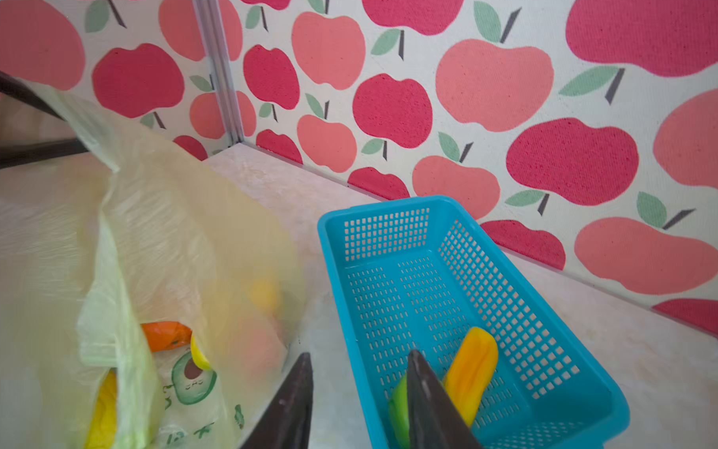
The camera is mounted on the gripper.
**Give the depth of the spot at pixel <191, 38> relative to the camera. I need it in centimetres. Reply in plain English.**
Measured from the camera, the spot at pixel <191, 38> is 63.8 centimetres away.

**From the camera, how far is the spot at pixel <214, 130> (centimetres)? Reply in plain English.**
From the viewpoint of this photo, the spot at pixel <214, 130> is 78.7 centimetres away.

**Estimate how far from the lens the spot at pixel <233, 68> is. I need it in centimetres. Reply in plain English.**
The camera sees the spot at pixel <233, 68> at a depth of 71.0 centimetres.

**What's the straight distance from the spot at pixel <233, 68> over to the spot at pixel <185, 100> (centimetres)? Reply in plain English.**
A straight line from the spot at pixel <233, 68> to the spot at pixel <185, 100> would be 15.1 centimetres long.

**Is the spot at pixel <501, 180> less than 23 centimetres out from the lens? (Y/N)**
N

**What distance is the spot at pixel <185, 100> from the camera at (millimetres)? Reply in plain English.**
The range from the camera to the spot at pixel <185, 100> is 681 millimetres.

